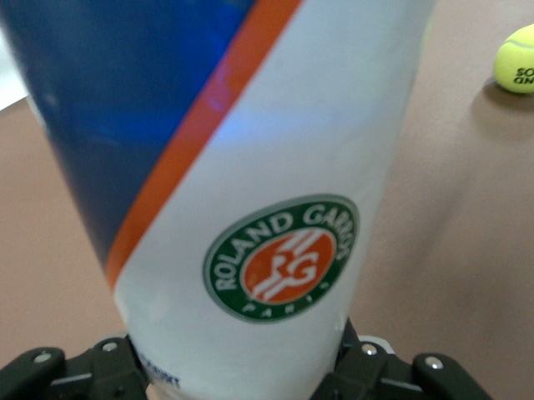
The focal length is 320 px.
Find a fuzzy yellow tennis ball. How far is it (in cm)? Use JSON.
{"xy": [514, 58], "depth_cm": 32.4}
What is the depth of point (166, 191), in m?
0.064
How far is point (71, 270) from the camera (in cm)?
25.6
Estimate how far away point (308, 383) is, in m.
0.112
